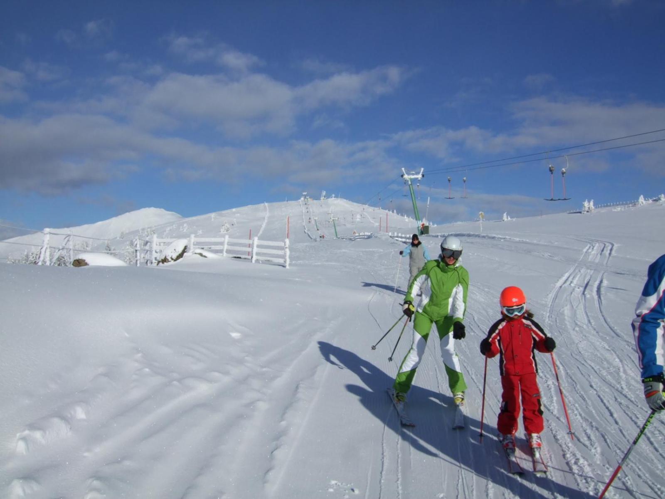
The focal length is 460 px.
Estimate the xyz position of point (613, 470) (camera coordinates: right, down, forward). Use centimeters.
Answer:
(233, 184, 386)

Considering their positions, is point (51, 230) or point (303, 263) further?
point (303, 263)

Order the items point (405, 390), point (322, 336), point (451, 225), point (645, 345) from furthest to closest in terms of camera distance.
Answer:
point (451, 225) → point (322, 336) → point (405, 390) → point (645, 345)

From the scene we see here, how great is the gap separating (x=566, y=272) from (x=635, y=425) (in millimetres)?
14847

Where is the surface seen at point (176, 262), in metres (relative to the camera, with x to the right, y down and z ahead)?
(-6.87, 0.57, 20.36)

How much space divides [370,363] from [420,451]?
2.98 meters

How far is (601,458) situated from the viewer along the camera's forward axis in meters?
4.05

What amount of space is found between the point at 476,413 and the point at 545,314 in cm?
711

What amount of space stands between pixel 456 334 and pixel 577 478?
1.59 metres

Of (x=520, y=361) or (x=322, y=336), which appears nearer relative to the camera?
(x=520, y=361)

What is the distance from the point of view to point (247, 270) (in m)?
18.3

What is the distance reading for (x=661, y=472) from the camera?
3781 millimetres

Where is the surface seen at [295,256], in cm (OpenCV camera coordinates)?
(-245, 48, 3050)

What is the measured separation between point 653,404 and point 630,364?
4.78m

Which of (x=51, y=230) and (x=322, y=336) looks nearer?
(x=322, y=336)

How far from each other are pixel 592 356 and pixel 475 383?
2.70 metres

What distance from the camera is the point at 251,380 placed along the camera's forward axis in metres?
5.85

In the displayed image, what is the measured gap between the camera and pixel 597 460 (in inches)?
158

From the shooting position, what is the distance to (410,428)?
4.80 metres

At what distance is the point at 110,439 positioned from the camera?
3932mm

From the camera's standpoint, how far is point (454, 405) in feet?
17.6

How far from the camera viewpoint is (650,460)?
3979mm

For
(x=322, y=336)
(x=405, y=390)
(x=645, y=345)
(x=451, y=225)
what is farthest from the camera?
(x=451, y=225)
